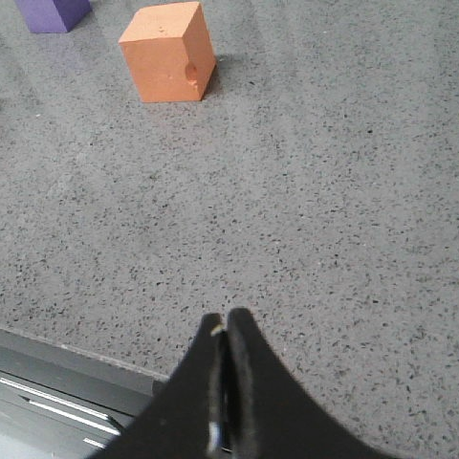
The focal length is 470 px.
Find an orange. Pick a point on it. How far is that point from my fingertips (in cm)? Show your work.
Where the fingertips would meet: pixel (236, 347), depth ≈ 11.7 cm
Orange: pixel (167, 51), depth ≈ 39.4 cm
Forward = object depth - fingertip depth = 39.4 - 11.7 = 27.7 cm
Right of the fingertips ≈ -5.0 cm
Down from the fingertips ≈ -17.1 cm
Total distance = sqrt(forward^2 + right^2 + down^2) = sqrt(27.7^2 + (-5.0)^2 + (-17.1)^2) = 32.9 cm
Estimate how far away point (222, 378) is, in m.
0.086
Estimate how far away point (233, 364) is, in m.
0.090
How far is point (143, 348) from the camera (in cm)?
27.2
